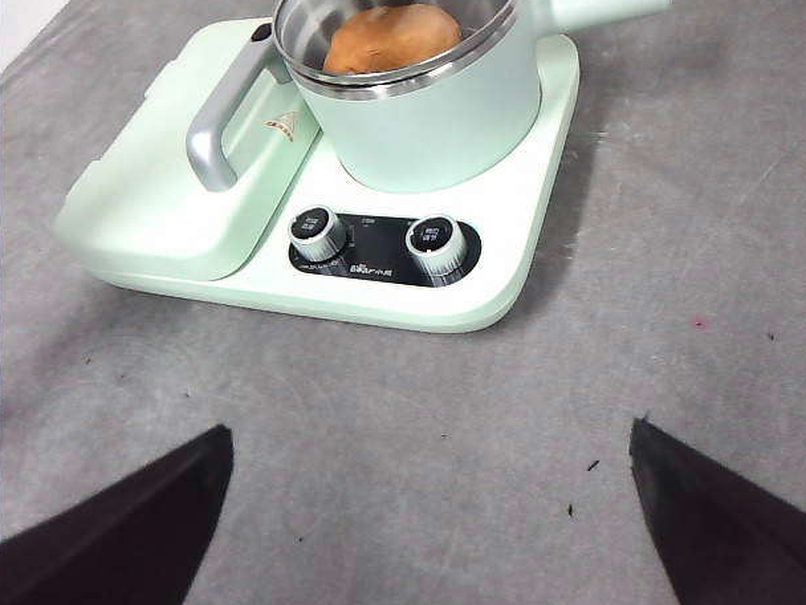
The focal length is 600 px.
Left or right of the claw is the potato? Left
How much approach distance remains between the fingertips and the potato? 284 millimetres
i need the depth for the steamer 343 millimetres
camera image wise should i go up or down to be aiming at the steamer Up
